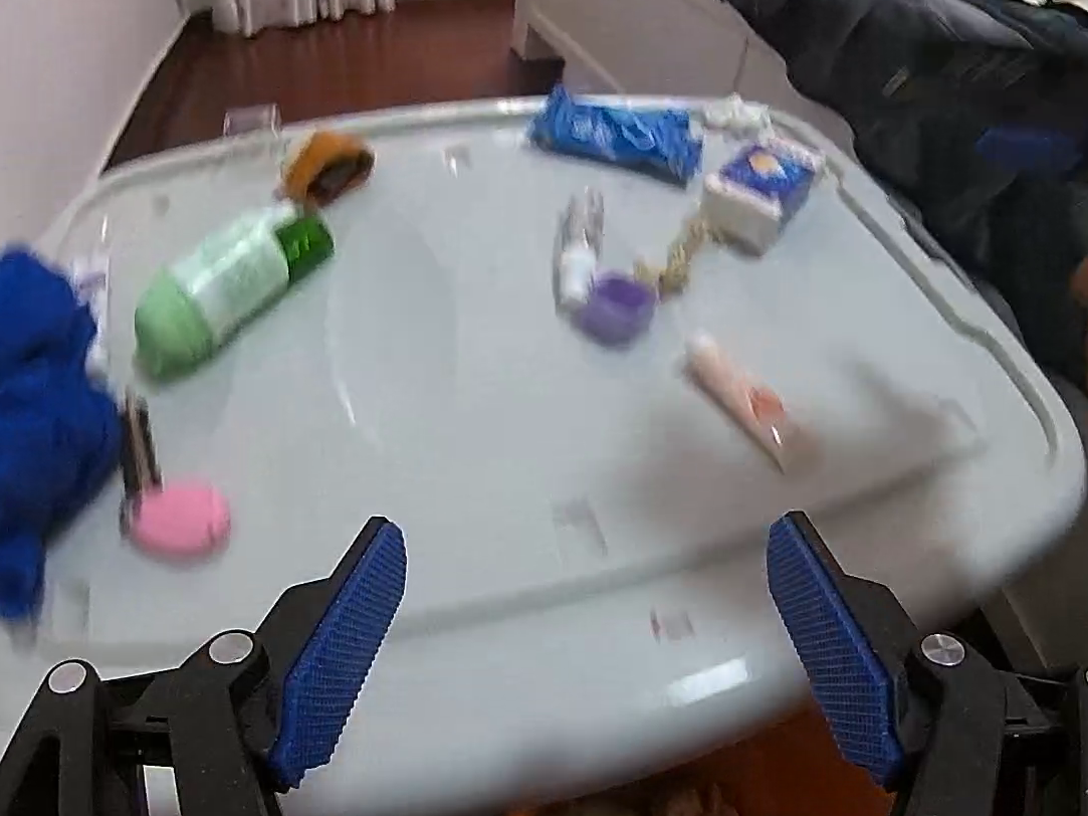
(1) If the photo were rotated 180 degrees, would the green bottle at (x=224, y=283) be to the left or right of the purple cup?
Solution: right
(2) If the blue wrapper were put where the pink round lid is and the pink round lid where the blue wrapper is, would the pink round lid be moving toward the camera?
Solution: no
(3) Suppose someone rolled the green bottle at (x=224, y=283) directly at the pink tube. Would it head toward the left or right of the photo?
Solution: right
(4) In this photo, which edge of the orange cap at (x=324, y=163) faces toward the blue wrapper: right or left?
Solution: right
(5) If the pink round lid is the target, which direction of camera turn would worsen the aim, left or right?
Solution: right
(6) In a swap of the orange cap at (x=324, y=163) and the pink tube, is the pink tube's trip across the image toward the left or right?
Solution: left
